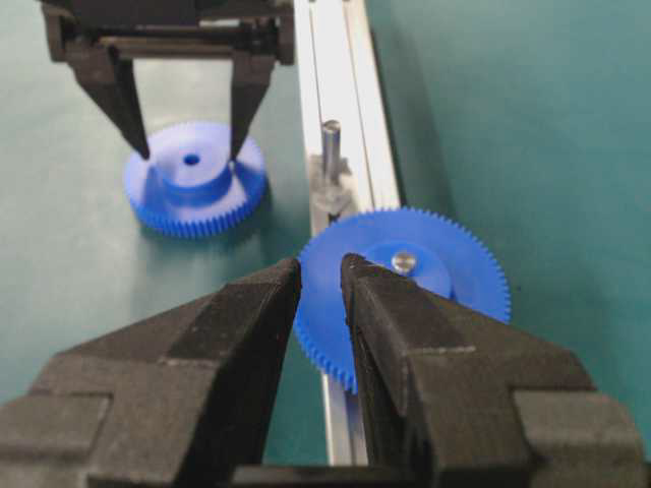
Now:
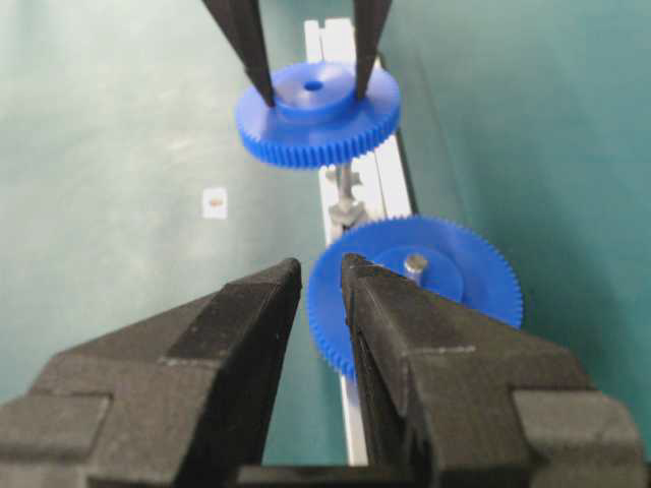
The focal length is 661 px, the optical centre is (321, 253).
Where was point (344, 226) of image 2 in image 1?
[330, 216]
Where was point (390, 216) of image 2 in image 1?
[378, 207]
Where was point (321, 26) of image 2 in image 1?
[311, 1]
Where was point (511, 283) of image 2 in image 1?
[499, 282]
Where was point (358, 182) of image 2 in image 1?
[346, 169]
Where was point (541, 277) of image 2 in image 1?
[527, 273]
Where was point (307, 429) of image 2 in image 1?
[287, 423]
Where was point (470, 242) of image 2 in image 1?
[459, 238]
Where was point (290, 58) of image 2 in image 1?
hidden
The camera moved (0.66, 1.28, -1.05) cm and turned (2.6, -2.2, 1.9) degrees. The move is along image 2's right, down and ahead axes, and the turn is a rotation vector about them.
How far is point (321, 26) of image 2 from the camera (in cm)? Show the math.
Match in image 1: (311, 1)
Lens distortion: small
Without the rotation = (311, 1) rotated by (-2.6, 2.2, -1.9) degrees = (329, 35)
Disparity in y = 35 - 26 = 9 px, too small to triangulate
Depth by eye ~ 64.1 cm
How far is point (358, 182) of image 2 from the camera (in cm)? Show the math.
Match in image 1: (346, 169)
Lens distortion: small
Without the rotation = (346, 169) rotated by (-2.6, 2.2, -1.9) degrees = (369, 198)
Disparity in y = 198 - 182 = 16 px
Pixels from centre = 198 - 253 = -55 px
Depth = (focal length * move down - pixels from centre * move ahead) / disparity = (661 * 1.28 - (-55) * (-1.05)) / 16 = (846.08 - 57.75) / 16 = 788.33 / 16 = 49.3 cm
